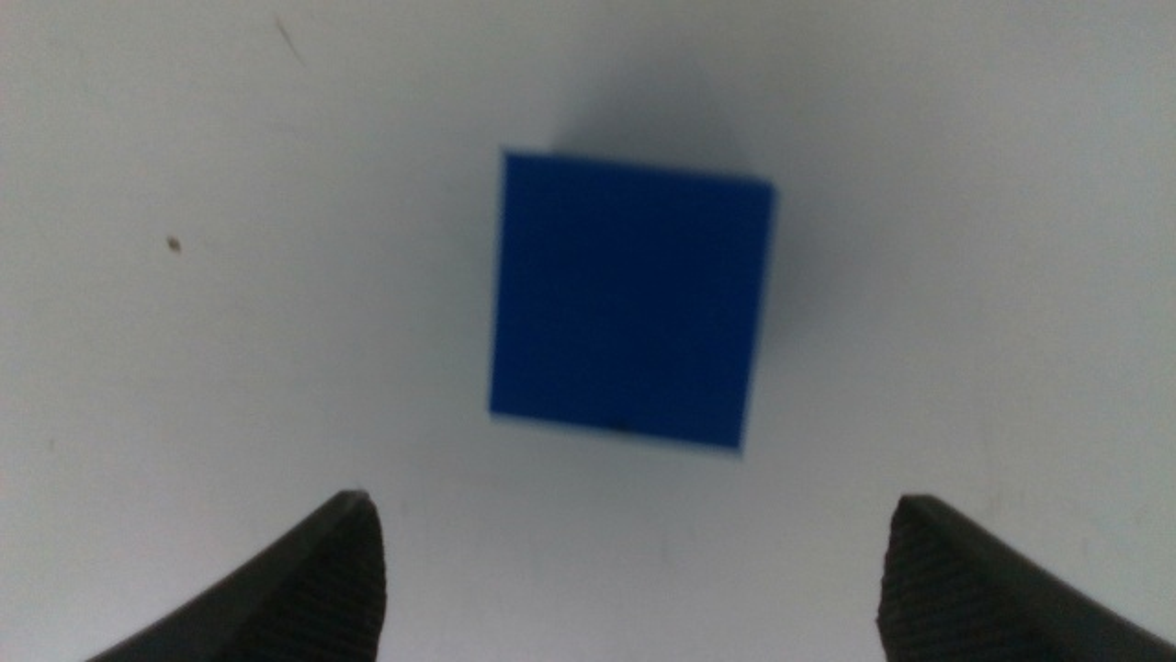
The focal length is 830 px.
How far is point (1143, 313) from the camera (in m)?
0.192
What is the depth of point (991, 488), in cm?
20.4
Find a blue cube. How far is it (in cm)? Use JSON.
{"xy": [631, 296], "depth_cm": 15.5}
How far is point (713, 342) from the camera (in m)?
0.154
